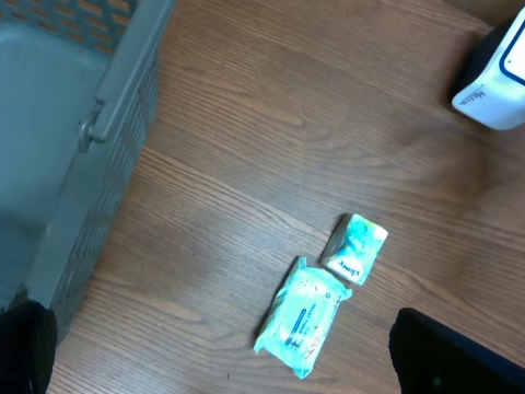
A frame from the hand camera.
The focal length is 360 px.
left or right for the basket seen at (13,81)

left

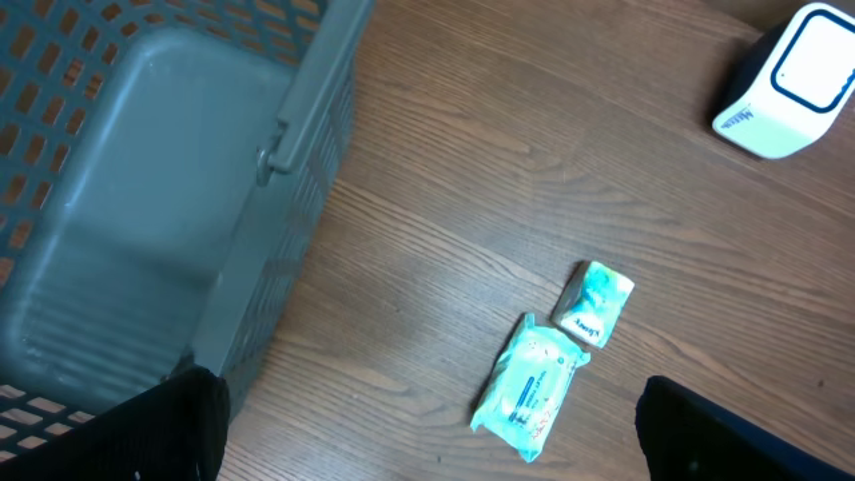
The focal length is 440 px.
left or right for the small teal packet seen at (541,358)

right

